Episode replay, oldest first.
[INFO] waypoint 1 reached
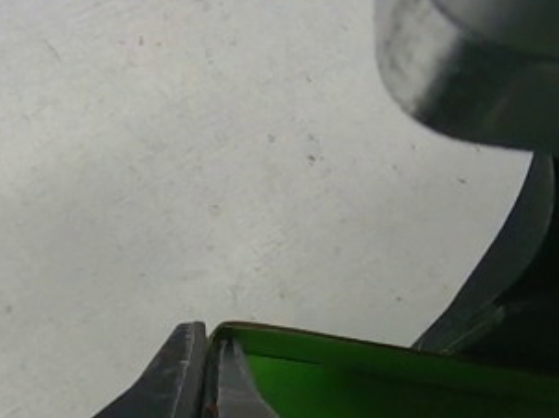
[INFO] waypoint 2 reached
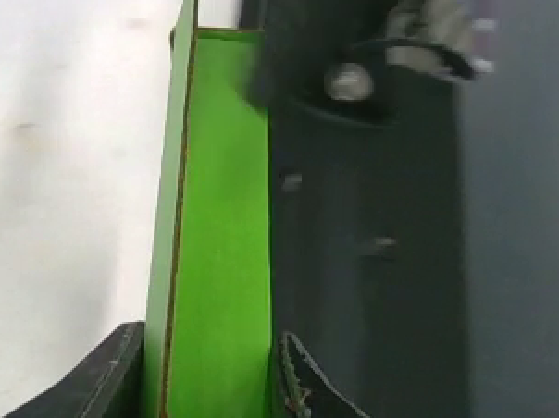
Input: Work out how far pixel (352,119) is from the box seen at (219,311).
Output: around 32.8 cm
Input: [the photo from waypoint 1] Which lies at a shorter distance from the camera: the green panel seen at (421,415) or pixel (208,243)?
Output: the green panel seen at (421,415)
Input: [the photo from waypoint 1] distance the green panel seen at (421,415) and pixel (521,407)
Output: around 2.6 cm
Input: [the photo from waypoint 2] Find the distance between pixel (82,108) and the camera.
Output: around 38.0 cm
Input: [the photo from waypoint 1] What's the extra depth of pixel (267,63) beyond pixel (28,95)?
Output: around 4.9 cm
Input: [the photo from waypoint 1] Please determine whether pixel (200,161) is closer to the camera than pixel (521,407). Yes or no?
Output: no
